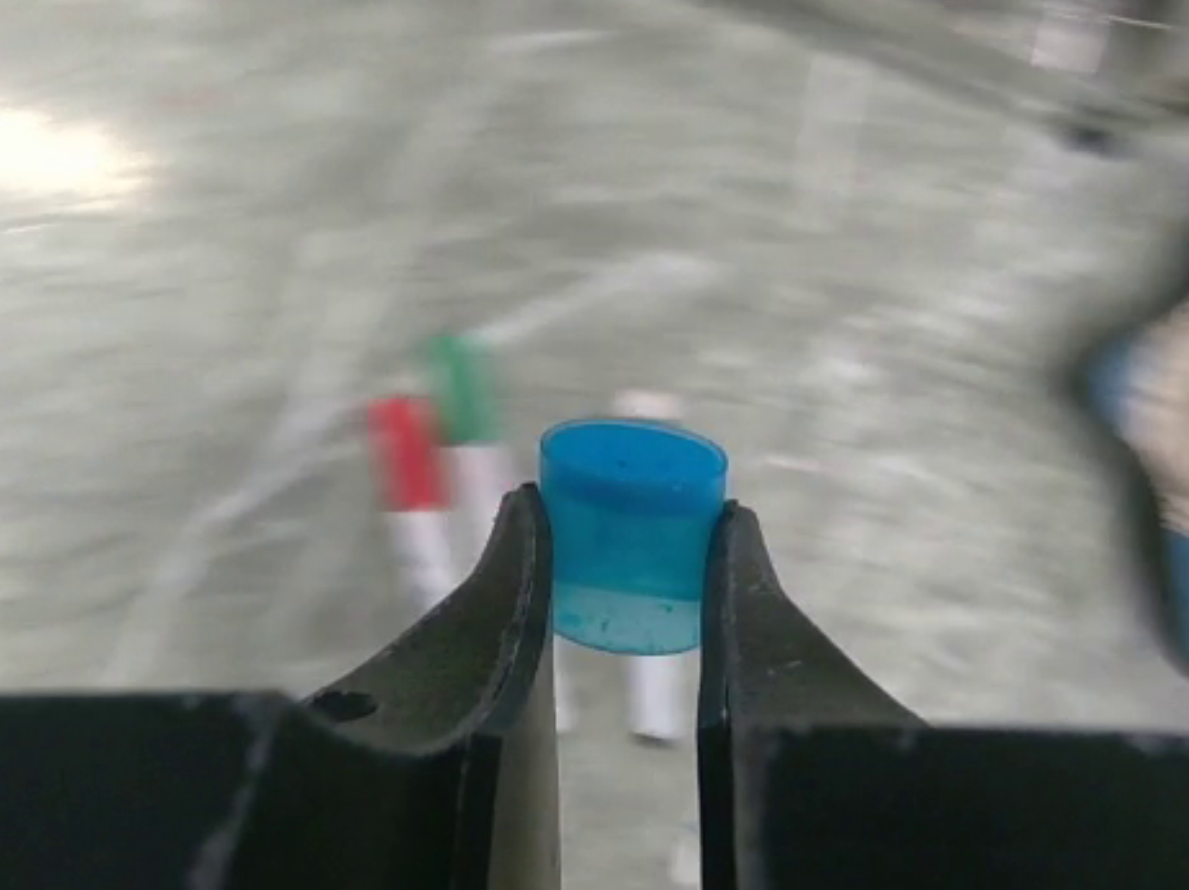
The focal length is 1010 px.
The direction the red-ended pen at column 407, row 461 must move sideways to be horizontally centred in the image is right.
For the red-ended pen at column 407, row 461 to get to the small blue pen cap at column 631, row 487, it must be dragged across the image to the right.
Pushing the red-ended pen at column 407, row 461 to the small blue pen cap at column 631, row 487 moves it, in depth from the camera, closer
